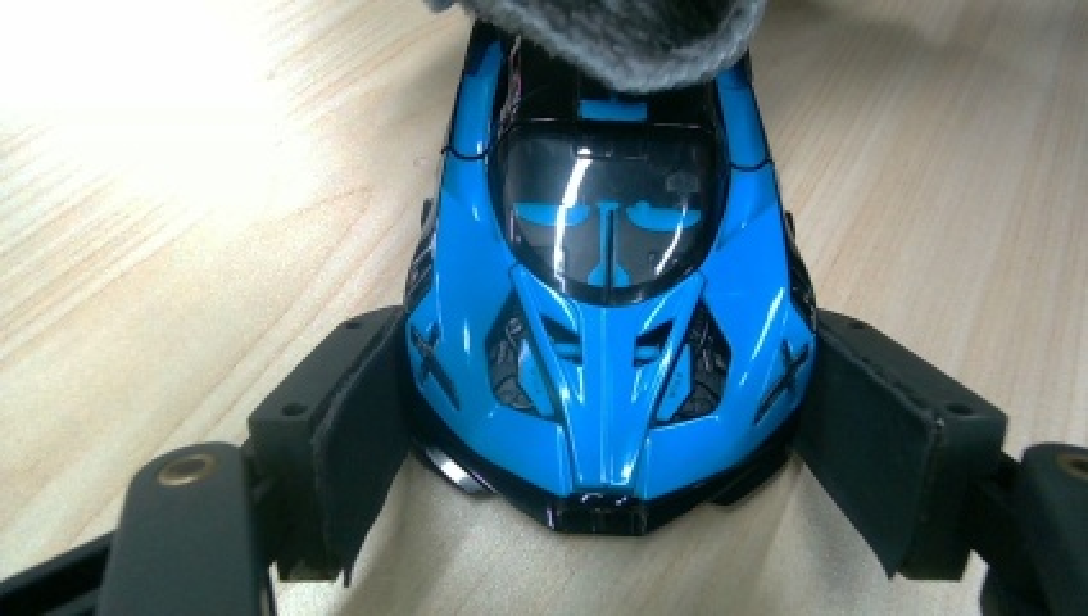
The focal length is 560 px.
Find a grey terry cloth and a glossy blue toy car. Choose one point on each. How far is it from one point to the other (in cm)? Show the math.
Grey terry cloth: pixel (650, 44), depth ~ 8.7 cm
Glossy blue toy car: pixel (609, 304), depth ~ 8.2 cm
Difference in the image plane ~ 4.2 cm
Depth difference = 8.7 - 8.2 = 0.5 cm
Straight-line distance = sqrt(difference in the image plane**2 + depth difference**2) = sqrt(4.2**2 + 0.5**2) = 4.2 cm
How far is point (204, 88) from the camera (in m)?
0.152
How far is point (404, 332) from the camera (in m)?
0.087
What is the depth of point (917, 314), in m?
0.119
